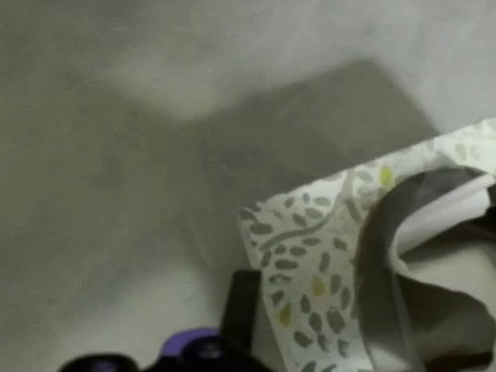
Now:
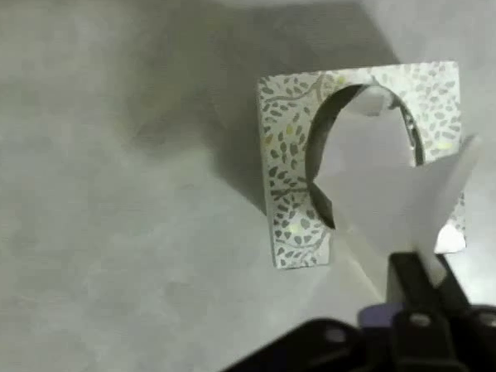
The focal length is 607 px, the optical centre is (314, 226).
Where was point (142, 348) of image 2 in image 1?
out of view
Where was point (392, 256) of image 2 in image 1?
moved
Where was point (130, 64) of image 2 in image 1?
[68, 189]
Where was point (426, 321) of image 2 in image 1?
on the gripper
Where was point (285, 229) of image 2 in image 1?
out of view
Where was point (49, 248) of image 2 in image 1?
out of view
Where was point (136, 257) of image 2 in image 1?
out of view
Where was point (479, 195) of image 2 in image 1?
out of view
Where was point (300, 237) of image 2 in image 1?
out of view
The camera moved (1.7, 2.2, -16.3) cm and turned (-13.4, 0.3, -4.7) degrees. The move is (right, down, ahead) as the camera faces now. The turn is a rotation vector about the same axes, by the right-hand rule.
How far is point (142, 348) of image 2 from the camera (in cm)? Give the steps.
Match in image 1: out of view, so can't triangulate
Depth ~ 50.9 cm
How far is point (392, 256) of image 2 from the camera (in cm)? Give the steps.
Match in image 1: it moved, so can't triangulate
Depth ~ 16.2 cm
